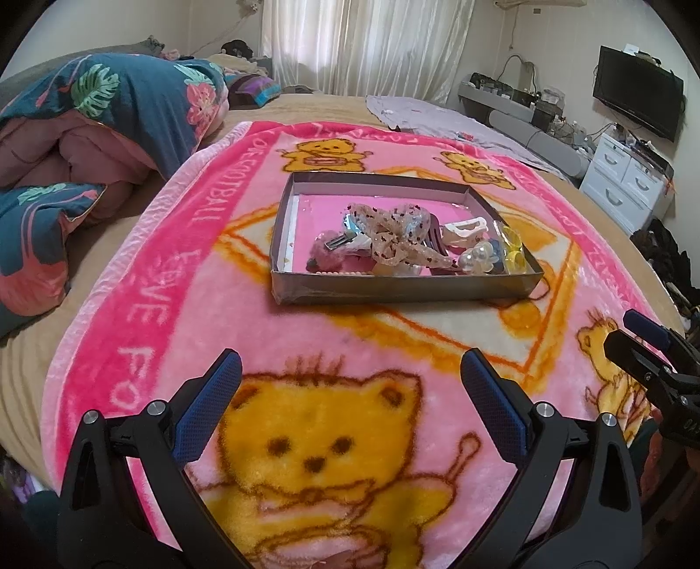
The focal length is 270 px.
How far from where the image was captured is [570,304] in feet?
0.915

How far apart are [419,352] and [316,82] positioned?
279.5 cm

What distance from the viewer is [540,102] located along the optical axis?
5.050 ft

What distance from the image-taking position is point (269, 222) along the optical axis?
34.5 centimetres

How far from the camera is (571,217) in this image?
49.2cm

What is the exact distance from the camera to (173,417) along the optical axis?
0.201ft

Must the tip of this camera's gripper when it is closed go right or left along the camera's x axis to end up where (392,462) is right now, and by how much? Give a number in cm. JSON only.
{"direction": "right", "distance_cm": 2.9}

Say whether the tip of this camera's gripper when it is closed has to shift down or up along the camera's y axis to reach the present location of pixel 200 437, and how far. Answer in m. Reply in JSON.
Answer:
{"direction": "down", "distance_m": 0.017}

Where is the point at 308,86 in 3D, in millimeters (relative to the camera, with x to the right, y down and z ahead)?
(-401, -1911, 2152)

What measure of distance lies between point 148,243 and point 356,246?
0.945 feet

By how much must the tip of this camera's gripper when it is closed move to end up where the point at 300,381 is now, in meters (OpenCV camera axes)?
(-0.036, 0.041, 0.058)

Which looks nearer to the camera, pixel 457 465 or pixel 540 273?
pixel 457 465

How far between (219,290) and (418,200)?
13.05 inches

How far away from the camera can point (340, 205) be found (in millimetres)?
383

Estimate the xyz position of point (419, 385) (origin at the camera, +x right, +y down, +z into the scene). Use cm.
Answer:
(5.4, 8.2, 19.2)

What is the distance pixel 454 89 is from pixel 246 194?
3.040 m

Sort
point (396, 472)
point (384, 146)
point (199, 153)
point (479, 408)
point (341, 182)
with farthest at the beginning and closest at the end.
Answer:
point (384, 146) → point (199, 153) → point (341, 182) → point (396, 472) → point (479, 408)

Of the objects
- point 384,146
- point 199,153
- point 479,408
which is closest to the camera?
point 479,408

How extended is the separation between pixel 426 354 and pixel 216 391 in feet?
0.574

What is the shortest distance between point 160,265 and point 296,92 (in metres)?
2.375

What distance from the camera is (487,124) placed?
6.785 ft

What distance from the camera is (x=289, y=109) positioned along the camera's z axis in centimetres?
98.1

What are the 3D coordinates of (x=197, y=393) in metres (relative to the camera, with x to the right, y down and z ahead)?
(-0.051, 0.038, 0.074)

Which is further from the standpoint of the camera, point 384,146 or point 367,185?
point 384,146

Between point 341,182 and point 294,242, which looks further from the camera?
point 341,182

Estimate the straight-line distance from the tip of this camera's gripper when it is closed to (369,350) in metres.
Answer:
0.091

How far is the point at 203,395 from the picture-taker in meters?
0.075
